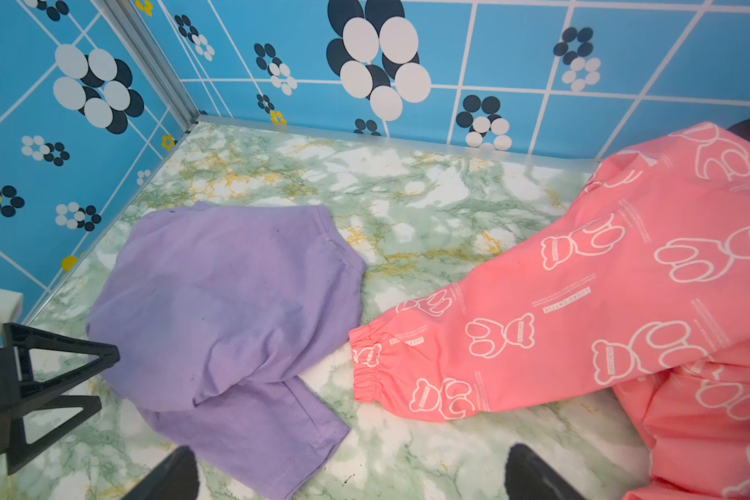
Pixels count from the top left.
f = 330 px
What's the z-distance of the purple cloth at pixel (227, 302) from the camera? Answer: 16.4 in
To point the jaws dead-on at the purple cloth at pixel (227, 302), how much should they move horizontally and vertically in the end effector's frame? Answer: Left by 5.7 in, then down by 5.2 in
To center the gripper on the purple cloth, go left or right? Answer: Left
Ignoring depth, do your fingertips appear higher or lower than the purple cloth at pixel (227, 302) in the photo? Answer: Lower
